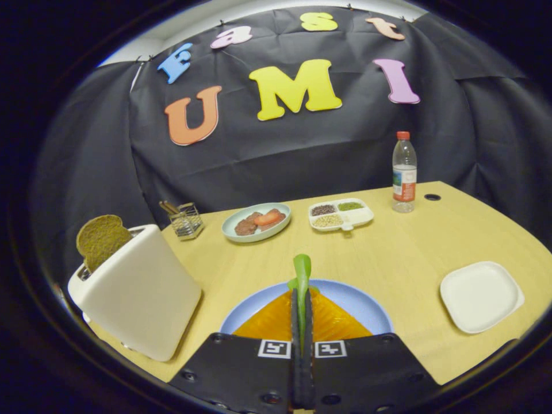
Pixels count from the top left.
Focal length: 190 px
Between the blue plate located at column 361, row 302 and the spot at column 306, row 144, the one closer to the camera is the blue plate located at column 361, row 302.
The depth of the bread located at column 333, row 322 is 3.3 inches.
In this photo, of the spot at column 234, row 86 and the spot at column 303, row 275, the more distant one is the spot at column 234, row 86.
